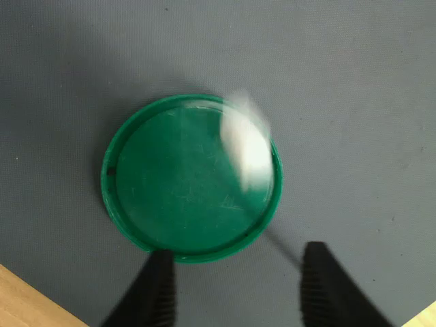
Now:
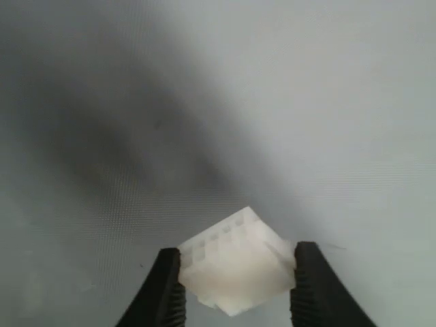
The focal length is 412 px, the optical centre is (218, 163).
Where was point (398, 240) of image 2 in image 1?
out of view
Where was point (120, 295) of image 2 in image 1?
[147, 53]
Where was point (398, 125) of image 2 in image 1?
out of view
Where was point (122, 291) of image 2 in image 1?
[149, 49]
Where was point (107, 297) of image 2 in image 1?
[136, 56]
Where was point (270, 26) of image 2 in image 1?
out of view
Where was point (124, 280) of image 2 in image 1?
[149, 36]
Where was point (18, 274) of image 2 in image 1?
[53, 30]
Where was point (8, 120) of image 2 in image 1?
out of view
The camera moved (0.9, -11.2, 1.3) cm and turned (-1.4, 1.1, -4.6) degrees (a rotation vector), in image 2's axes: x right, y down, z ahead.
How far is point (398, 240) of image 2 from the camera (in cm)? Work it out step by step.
Same point in image 1: out of view, so can't triangulate
Estimated depth ≈ 17.4 cm
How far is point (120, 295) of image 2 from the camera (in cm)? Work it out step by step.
Same point in image 1: (147, 53)
Lens distortion: small
Without the rotation = (147, 53) rotated by (1.4, -1.1, 4.6) degrees = (148, 36)
Parallax in y = 36 − 295 = -259 px
Pixels from centre = 36 − 163 = -127 px
Depth = (focal length × move down − pixels from centre × move ahead) / parallax = (412 × (-11.2) − (-127) × 1.3) / (-259) = (-4614.4 − (-165.1)) / (-259) = -4449.3 / (-259) = 17.2 cm
